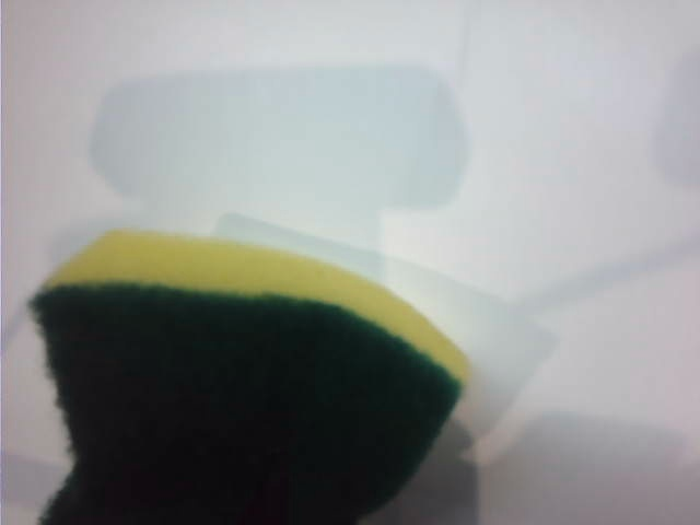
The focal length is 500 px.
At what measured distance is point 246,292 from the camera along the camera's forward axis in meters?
0.081

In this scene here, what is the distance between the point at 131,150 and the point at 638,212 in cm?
10.7

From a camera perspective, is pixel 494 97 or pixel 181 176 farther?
pixel 181 176

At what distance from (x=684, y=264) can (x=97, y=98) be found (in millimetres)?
127

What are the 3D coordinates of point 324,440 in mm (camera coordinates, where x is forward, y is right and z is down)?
(79, -5, 28)

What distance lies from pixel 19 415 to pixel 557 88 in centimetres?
14.9

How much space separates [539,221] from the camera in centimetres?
9.0

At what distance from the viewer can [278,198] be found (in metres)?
0.106

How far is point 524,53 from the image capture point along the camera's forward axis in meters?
0.090

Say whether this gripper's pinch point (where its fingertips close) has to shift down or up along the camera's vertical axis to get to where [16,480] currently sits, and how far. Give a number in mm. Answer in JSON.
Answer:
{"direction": "down", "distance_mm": 22}

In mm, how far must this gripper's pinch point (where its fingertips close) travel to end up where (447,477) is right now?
27

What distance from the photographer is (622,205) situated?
3.38 inches

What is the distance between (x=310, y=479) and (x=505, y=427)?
3.8cm

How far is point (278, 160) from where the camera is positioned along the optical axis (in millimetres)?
105

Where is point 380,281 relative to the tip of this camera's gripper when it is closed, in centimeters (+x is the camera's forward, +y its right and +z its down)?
(0.4, 1.4, -3.3)

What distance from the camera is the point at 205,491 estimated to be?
83mm

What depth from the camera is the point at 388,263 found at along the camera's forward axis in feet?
0.324

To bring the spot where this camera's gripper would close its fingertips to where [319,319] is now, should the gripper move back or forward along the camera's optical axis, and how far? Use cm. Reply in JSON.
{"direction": "back", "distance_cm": 1.8}

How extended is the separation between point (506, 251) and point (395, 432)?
0.126ft

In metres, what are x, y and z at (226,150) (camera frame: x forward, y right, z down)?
(0.109, -0.028, -0.024)

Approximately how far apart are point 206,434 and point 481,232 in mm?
60

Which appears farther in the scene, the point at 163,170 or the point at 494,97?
the point at 163,170

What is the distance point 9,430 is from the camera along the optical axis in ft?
0.434

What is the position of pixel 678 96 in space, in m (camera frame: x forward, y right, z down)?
(0.083, 0.054, -0.027)

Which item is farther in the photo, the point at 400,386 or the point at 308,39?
the point at 308,39
